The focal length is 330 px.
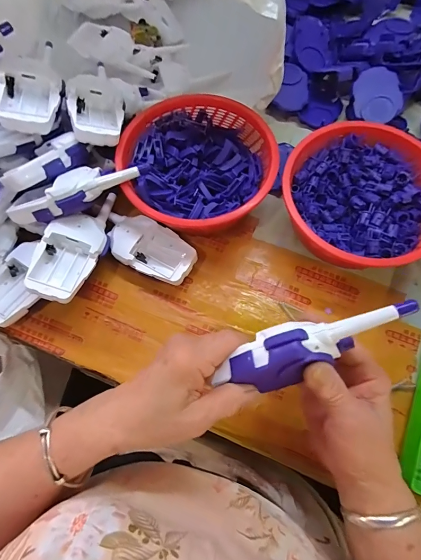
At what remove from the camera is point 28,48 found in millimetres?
455

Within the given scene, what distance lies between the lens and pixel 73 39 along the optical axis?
497 mm

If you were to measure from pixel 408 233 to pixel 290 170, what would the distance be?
14.8cm

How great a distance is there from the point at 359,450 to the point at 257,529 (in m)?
0.107

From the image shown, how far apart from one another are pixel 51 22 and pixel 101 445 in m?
0.670

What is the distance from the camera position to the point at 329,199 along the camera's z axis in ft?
1.303

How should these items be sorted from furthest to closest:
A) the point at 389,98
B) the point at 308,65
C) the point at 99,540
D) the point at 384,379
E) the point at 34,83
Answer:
the point at 308,65 > the point at 389,98 > the point at 34,83 > the point at 384,379 > the point at 99,540

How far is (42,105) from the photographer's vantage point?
0.368 m

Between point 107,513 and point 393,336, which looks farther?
point 393,336

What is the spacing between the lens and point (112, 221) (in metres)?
0.411

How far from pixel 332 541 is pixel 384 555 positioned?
0.342 ft

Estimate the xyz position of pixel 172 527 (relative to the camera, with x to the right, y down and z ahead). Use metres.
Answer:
(-0.028, 0.179, 0.236)

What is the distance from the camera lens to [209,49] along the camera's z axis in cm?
54.6

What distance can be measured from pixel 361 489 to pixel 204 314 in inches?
8.76

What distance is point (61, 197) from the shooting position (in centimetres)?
35.3

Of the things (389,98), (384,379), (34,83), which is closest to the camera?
(384,379)

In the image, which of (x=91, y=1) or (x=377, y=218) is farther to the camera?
(x=91, y=1)

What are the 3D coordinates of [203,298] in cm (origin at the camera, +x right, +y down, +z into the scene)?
(-0.8, 2.2, 39.8)

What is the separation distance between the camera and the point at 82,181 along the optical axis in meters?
0.352

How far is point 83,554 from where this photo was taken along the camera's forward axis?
0.639 feet

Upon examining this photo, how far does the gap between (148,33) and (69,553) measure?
25.11 inches

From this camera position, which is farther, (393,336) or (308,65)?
(308,65)

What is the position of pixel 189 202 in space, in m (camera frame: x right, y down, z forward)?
(-0.025, -0.090, 0.384)
